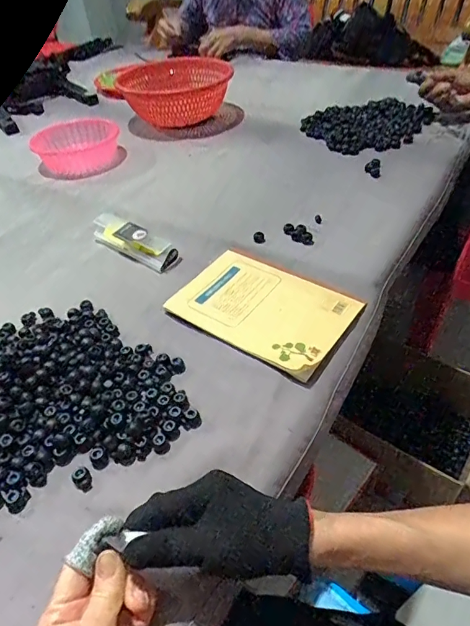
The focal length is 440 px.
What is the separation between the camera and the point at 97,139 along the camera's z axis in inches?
36.52

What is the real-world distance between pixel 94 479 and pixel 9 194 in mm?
680

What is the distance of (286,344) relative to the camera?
1.598 feet

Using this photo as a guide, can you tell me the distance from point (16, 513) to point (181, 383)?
18.7 cm

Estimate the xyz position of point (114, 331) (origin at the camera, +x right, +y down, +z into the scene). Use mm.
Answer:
(-147, 23, 533)

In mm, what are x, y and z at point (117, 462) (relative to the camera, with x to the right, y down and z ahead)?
(-109, 138, 405)

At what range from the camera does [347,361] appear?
0.487m

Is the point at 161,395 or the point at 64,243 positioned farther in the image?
the point at 64,243

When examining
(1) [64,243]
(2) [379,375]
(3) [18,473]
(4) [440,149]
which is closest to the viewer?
(3) [18,473]

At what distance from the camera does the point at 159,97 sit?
0.940 m

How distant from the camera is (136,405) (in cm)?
44.4

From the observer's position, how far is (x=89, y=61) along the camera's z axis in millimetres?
1827

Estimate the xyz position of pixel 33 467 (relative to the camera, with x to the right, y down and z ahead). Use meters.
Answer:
(-0.185, 0.142, 0.403)

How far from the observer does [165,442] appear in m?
0.418

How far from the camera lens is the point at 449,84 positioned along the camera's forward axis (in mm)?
892

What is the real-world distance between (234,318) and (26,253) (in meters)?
0.386

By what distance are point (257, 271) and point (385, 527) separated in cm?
36.0

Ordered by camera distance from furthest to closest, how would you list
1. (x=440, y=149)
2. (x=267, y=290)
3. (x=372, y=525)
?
1. (x=440, y=149)
2. (x=267, y=290)
3. (x=372, y=525)

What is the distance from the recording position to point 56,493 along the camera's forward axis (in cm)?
39.1

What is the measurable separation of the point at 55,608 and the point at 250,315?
339 mm

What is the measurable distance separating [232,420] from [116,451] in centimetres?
11.3

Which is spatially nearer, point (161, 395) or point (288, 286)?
point (161, 395)

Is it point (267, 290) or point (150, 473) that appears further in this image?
point (267, 290)
